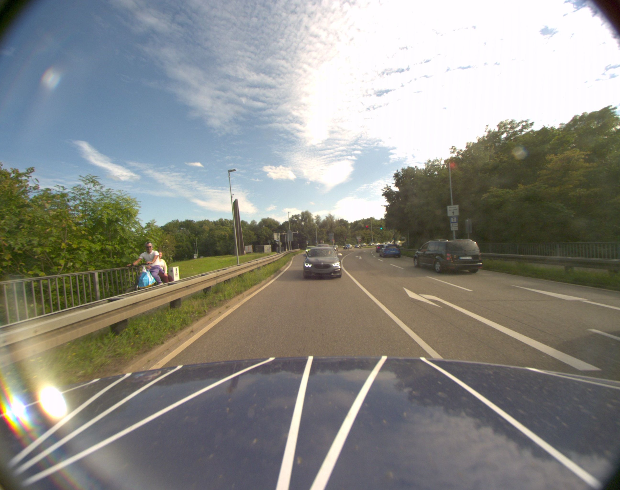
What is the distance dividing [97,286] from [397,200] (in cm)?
3693

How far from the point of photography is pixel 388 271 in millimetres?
12447

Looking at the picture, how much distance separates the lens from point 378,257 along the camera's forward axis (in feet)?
80.4

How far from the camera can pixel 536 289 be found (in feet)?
23.3

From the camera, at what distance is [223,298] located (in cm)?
579

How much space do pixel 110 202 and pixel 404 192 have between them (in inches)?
1284

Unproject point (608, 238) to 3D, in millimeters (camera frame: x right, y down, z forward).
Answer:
(14838, -447, 10860)

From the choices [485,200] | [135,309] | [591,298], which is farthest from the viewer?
[485,200]

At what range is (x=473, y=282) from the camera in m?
8.47

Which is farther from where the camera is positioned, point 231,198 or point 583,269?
point 231,198

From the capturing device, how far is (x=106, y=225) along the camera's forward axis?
6743 mm

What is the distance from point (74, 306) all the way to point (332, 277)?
8.83m

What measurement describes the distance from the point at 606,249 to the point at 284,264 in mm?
15779

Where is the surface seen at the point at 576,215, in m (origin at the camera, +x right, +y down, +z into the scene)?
(15.91, -1.92, 13.05)

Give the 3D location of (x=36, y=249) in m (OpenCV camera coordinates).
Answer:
(-7.26, 0.06, 5.75)

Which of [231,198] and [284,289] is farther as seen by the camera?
[231,198]

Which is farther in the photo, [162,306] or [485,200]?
[485,200]

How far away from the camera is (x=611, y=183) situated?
472 inches

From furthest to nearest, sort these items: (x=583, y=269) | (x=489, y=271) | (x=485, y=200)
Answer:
(x=485, y=200) > (x=489, y=271) > (x=583, y=269)

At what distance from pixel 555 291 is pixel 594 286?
46.0 inches

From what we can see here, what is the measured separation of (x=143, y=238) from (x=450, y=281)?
12.2 m

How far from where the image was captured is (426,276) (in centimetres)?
1026

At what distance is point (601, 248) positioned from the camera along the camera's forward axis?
10549 mm
